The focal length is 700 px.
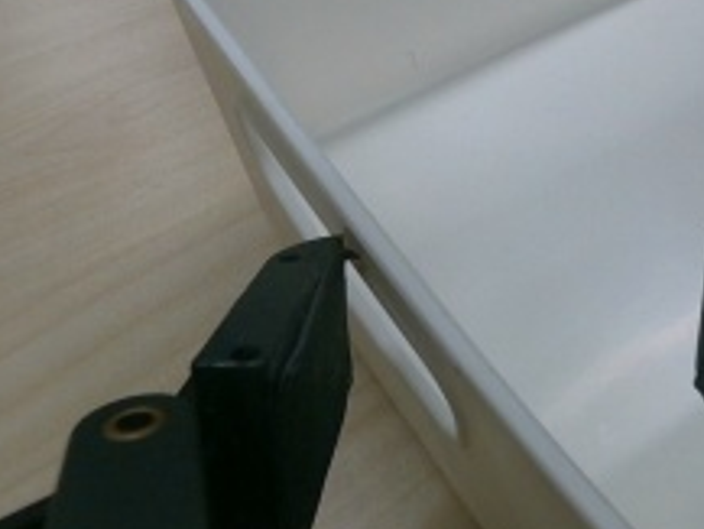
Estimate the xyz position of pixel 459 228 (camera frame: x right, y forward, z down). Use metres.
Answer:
(0.031, 0.196, -0.010)

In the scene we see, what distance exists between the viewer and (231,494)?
0.074 meters

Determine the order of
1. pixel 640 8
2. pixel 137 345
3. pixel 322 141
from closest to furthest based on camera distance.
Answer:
1. pixel 137 345
2. pixel 322 141
3. pixel 640 8

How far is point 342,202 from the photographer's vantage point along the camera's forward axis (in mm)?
87

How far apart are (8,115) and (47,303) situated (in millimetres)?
83

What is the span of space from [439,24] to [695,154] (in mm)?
90

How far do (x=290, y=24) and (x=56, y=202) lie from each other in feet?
0.292

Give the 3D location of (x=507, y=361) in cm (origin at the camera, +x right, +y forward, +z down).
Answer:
(3.9, 17.2, 2.4)

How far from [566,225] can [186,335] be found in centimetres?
10.7

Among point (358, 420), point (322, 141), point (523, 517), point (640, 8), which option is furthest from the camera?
point (640, 8)

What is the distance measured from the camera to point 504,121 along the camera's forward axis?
0.218 meters

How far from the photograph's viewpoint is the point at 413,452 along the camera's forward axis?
0.537ft

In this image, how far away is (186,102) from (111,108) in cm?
2.5

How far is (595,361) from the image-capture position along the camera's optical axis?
169 millimetres

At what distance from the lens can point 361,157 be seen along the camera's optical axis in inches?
8.49

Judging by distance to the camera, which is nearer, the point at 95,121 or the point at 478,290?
the point at 478,290

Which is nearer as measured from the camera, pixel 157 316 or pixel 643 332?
pixel 643 332

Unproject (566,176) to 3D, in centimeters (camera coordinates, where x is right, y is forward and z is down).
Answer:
(6.4, 20.3, -2.6)

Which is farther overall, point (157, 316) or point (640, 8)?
point (640, 8)

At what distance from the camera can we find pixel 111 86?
0.254 m

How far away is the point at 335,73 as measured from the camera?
21.1 centimetres

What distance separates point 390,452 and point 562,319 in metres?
0.055

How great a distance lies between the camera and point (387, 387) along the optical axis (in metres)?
0.164
